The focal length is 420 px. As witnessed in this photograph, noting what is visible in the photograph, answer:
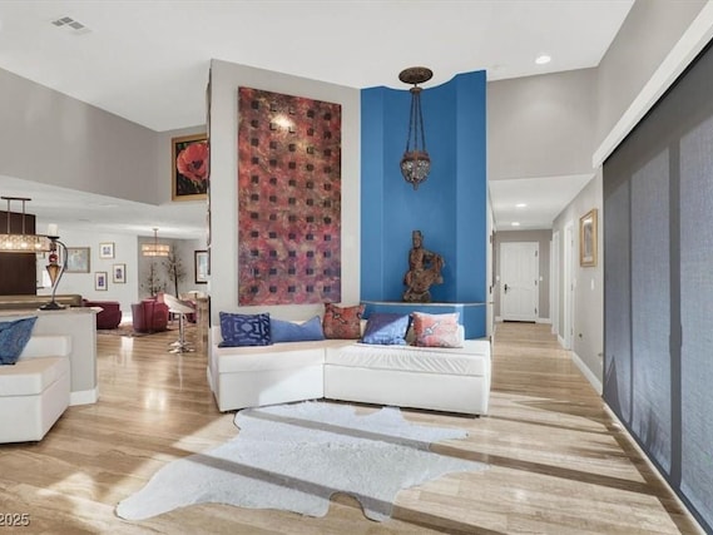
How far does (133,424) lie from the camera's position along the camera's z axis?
345 centimetres

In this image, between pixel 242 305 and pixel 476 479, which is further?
pixel 242 305

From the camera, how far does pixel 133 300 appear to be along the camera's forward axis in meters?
11.5

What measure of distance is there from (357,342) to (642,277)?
2.58 metres

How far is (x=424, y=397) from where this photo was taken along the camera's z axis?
12.3ft

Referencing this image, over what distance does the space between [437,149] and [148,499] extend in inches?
177

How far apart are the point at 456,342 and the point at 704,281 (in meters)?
2.25

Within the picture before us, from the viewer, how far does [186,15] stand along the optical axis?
3618 millimetres

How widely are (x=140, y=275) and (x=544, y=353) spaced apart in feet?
34.5

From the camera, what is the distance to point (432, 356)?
380cm

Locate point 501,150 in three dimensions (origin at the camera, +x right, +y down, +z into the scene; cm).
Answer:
(171, -137, 492)

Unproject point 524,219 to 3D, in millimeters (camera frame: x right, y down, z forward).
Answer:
(3434, -974, 8536)

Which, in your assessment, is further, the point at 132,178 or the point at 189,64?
the point at 132,178

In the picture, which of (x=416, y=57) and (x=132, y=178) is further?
(x=132, y=178)

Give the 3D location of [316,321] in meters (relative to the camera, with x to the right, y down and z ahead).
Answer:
(-0.44, 0.60, 4.64)

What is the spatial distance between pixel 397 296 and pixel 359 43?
285 cm

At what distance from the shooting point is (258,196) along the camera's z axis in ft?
15.4

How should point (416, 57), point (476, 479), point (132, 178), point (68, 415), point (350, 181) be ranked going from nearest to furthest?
1. point (476, 479)
2. point (68, 415)
3. point (416, 57)
4. point (350, 181)
5. point (132, 178)

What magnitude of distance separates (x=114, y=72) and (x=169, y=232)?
268 inches

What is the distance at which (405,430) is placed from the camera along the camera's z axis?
129 inches

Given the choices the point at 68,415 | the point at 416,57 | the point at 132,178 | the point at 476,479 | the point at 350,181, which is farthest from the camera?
the point at 132,178

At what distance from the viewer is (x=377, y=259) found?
5.20 m

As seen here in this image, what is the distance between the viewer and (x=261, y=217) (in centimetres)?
470
